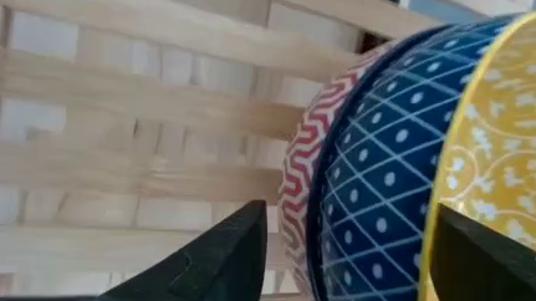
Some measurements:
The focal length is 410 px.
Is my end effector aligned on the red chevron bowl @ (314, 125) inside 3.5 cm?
Yes.
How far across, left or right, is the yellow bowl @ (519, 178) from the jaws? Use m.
0.075 m to the right.
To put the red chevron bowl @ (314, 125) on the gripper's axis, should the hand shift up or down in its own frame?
Up.
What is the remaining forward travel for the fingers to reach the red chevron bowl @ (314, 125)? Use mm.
About 19 mm.
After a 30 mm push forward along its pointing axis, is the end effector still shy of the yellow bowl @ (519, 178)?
Yes.
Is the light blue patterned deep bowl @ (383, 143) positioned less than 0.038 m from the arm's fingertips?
Yes.
